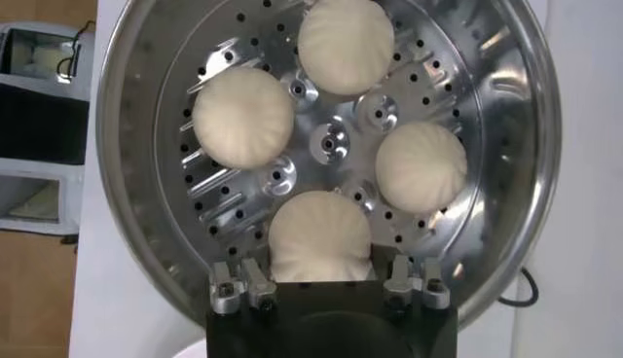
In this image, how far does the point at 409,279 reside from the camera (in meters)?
0.162

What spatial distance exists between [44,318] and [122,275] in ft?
3.367

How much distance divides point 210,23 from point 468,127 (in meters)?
0.230

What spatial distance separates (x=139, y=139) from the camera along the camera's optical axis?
0.228 metres

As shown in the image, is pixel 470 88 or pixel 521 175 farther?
pixel 470 88

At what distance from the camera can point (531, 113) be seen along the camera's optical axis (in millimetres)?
220

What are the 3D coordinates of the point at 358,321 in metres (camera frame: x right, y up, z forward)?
(0.019, -0.057, 0.134)

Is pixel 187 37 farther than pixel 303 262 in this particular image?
Yes

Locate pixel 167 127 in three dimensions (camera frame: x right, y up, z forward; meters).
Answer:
(-0.115, 0.045, 0.252)

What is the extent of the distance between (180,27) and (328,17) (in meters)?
0.112

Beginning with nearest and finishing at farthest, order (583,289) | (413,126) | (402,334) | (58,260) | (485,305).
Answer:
1. (402,334)
2. (485,305)
3. (413,126)
4. (583,289)
5. (58,260)

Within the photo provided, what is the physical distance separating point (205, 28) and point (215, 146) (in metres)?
0.105

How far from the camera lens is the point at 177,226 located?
0.825 ft

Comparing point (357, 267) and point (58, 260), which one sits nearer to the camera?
point (357, 267)

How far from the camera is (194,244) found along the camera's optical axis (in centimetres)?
25.5

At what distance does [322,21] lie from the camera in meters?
0.227

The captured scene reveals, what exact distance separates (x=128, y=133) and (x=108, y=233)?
0.247 metres

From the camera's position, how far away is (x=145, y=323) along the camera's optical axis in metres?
0.401

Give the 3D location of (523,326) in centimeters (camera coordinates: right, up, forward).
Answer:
(29.0, -19.6, 43.8)

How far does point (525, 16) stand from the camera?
0.205m

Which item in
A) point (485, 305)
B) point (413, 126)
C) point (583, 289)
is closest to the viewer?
point (485, 305)

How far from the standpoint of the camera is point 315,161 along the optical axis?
0.272 m

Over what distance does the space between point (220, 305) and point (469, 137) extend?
0.779 ft
